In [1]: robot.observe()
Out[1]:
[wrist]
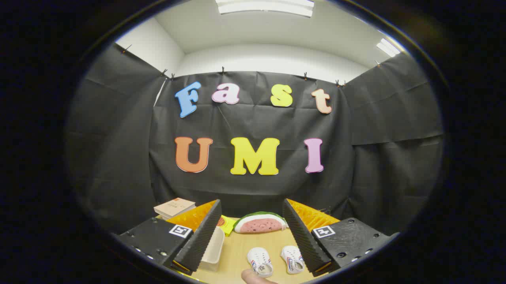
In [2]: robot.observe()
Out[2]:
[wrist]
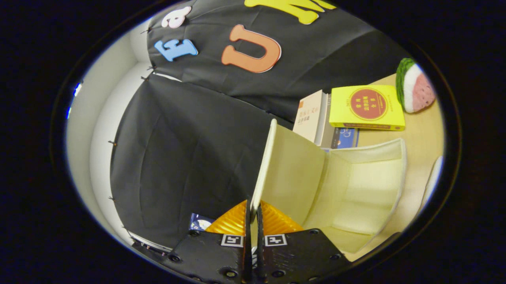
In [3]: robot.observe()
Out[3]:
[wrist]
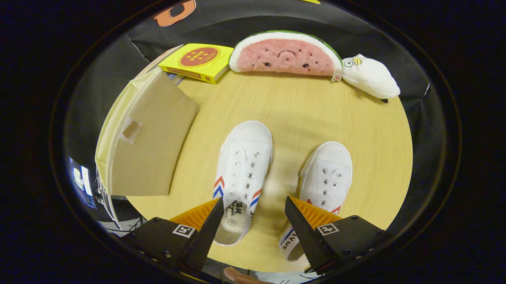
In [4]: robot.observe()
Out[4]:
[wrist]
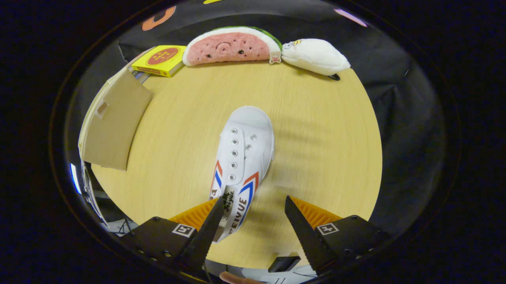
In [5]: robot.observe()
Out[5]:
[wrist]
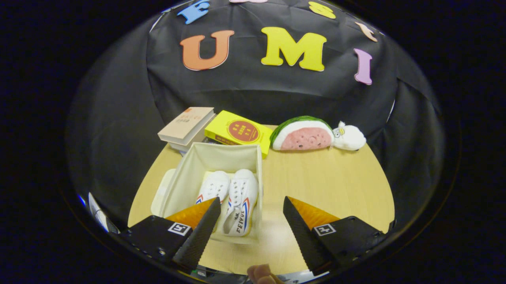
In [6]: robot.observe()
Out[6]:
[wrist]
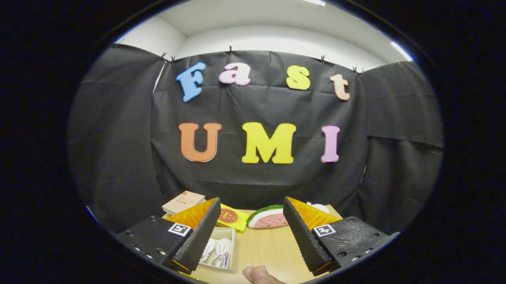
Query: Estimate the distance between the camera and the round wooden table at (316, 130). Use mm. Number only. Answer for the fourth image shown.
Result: 239
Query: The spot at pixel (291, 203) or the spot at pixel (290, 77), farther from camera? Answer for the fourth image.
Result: spot at pixel (290, 77)
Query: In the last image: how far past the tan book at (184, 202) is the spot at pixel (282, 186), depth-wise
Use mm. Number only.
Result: 238
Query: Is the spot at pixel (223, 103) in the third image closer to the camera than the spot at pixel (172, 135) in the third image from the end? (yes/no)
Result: no
